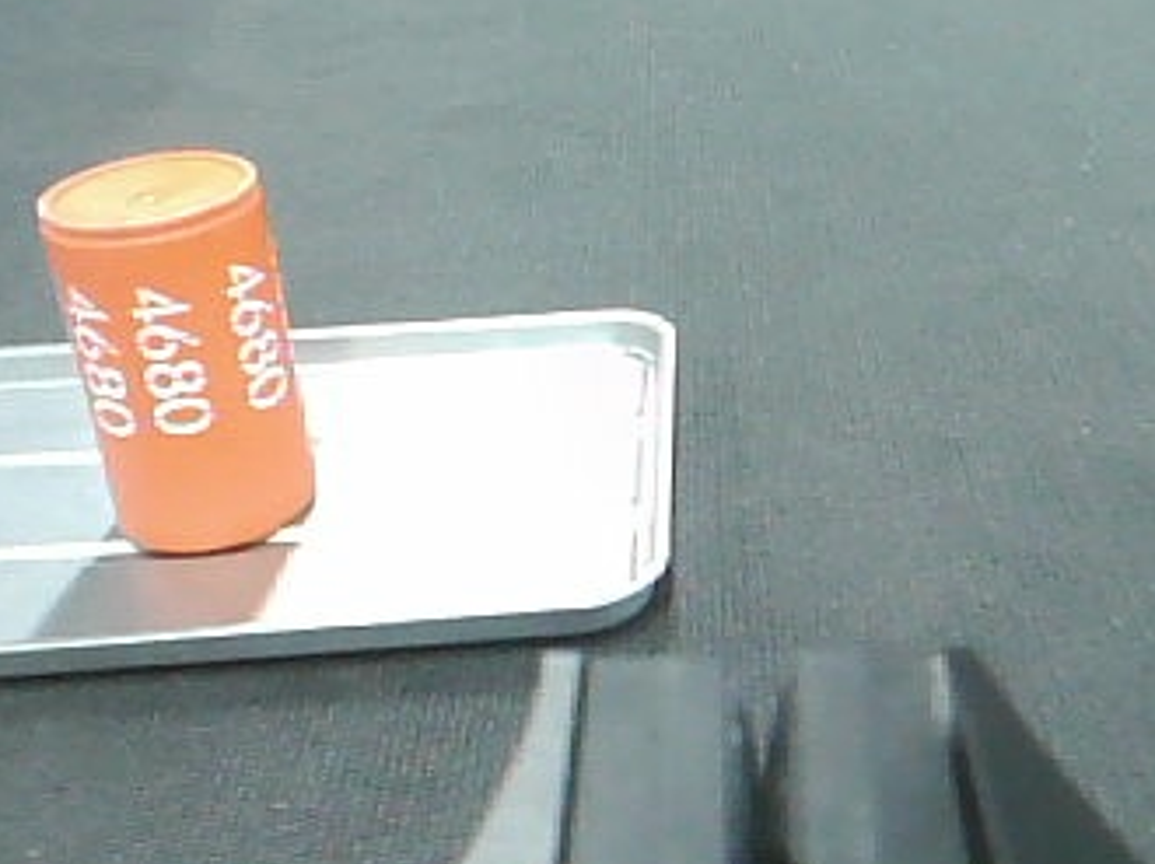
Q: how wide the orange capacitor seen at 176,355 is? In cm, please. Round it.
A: 4cm.
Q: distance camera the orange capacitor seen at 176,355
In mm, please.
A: 376mm.
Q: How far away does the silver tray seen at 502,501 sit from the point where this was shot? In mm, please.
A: 410mm.
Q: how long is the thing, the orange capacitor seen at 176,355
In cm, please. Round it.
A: 9cm.
